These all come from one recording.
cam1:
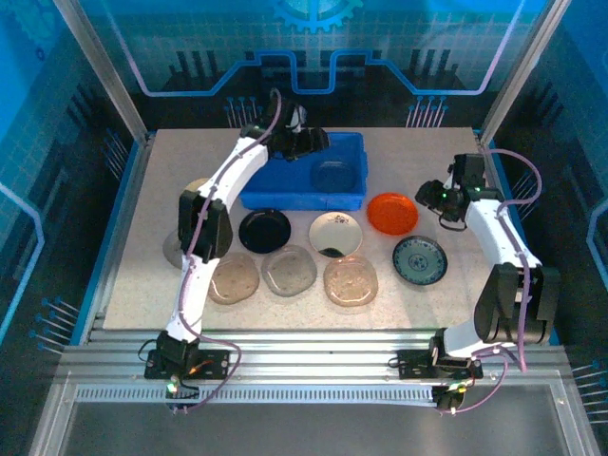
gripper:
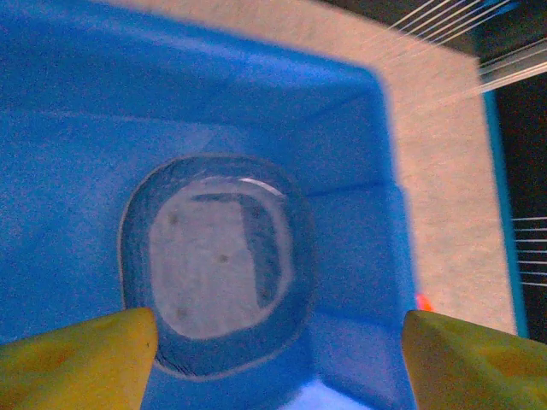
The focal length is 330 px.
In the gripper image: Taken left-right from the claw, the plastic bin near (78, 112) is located 11.7cm left.
